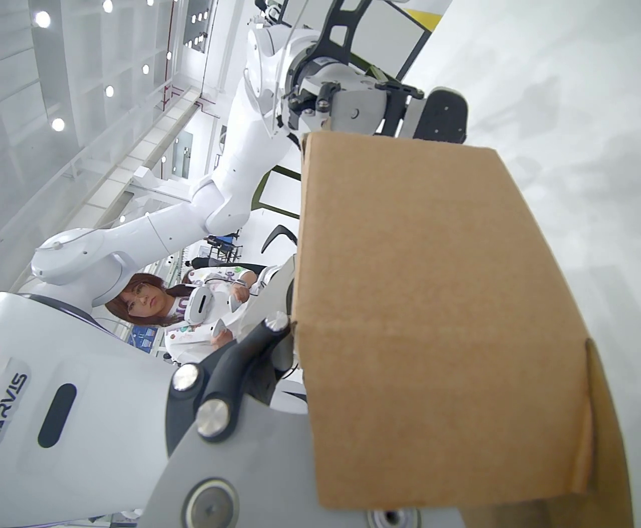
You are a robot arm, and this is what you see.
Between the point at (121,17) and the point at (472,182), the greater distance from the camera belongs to the point at (121,17).
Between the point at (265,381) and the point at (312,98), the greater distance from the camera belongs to the point at (312,98).
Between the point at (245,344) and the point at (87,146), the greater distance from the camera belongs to the point at (87,146).
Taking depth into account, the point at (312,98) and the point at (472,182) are 165 millimeters apart.
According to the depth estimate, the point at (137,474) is 290 millimeters from the camera.
